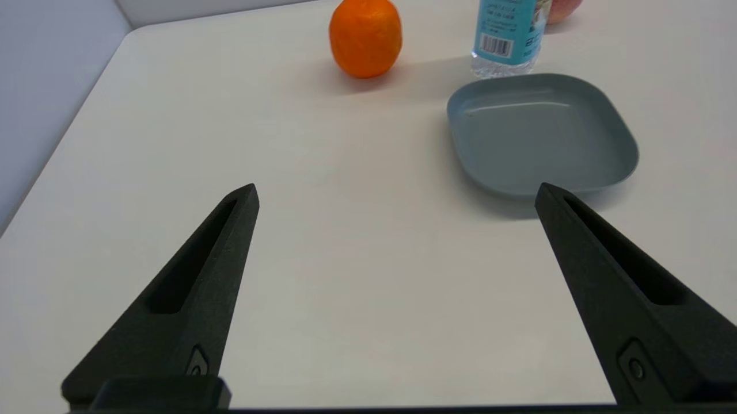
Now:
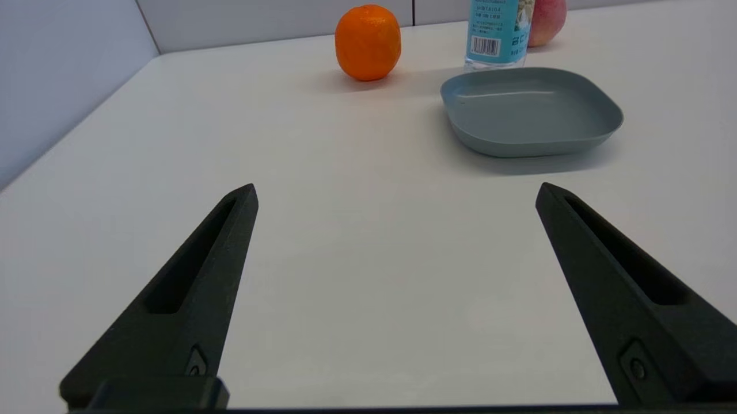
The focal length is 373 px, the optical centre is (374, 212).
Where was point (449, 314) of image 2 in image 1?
[455, 396]
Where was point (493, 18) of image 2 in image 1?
[506, 18]
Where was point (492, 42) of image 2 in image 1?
[503, 43]
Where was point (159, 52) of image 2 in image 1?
[131, 25]
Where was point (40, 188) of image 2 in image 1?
[39, 228]
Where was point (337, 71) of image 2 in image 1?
[333, 65]
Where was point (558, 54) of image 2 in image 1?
[574, 36]
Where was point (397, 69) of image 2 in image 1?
[397, 62]
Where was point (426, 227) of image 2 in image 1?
[432, 290]
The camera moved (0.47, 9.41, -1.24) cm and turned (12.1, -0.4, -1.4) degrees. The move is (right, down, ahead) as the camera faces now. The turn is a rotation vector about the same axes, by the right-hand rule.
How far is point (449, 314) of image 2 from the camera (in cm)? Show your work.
Same point in image 1: (455, 396)
Lens distortion: small
With the camera's turn undone = (455, 396) rotated by (-12.1, 0.4, 1.4) degrees = (463, 510)
Shift in y = 510 - 314 = 196 px
Pixels from centre = 510 - 212 = 298 px
Depth = (focal length * move down - pixels from centre * move ahead) / shift = (373 * 9.41 - 298 * (-1.24)) / 196 = (3509.93 - (-369.52)) / 196 = 3879.45 / 196 = 19.8 cm
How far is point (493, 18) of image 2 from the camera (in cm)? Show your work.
Same point in image 1: (506, 18)
Lens distortion: small
With the camera's turn undone = (506, 18) rotated by (-12.1, 0.4, 1.4) degrees = (502, 112)
Shift in y = 112 - 18 = 94 px
Pixels from centre = 112 - 212 = -100 px
Depth = (focal length * move down - pixels from centre * move ahead) / shift = (373 * 9.41 - (-100) * (-1.24)) / 94 = (3509.93 - 124) / 94 = 3385.93 / 94 = 36.0 cm
